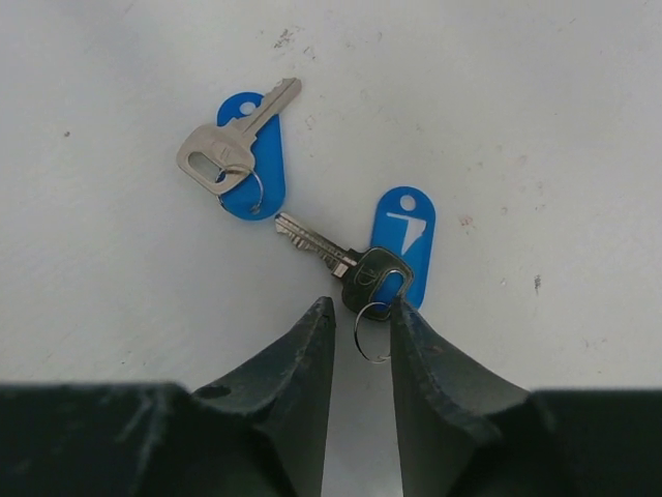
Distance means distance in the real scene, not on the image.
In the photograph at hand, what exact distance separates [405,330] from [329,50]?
11.7 centimetres

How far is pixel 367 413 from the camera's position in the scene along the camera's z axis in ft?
0.483

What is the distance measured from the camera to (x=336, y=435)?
0.478 feet

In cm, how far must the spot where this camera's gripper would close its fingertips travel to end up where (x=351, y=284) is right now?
0.8

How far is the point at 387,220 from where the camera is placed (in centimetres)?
15.9

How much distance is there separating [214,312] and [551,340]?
0.119 m

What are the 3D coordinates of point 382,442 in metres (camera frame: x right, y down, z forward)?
(0.017, 0.064, 0.146)

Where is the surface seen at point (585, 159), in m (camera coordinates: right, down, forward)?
(0.102, -0.035, 0.170)

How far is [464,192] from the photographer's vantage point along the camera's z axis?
0.165 meters

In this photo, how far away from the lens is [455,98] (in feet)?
0.564

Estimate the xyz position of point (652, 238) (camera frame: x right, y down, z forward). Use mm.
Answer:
(127, -4, 165)

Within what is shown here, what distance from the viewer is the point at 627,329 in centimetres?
15.8

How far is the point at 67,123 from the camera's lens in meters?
0.161

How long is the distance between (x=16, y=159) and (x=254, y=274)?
8.8 cm

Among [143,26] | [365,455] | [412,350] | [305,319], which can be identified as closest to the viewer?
[412,350]

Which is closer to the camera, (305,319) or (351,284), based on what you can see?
(305,319)

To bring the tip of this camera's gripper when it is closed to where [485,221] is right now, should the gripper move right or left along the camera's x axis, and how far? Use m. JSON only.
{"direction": "right", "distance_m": 0.047}

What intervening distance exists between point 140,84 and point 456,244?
0.128 meters

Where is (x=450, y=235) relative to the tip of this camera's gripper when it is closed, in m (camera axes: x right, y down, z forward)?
(0.033, -0.024, 0.012)

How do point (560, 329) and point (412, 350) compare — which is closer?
point (412, 350)

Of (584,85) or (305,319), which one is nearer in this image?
(305,319)

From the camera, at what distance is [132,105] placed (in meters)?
0.163

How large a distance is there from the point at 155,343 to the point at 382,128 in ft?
0.357

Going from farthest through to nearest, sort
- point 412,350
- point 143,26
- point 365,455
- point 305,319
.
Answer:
point 143,26, point 365,455, point 305,319, point 412,350

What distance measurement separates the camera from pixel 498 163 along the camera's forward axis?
16.8cm

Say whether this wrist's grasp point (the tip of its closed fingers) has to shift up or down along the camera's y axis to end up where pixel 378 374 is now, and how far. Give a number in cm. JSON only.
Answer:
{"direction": "down", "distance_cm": 2.3}
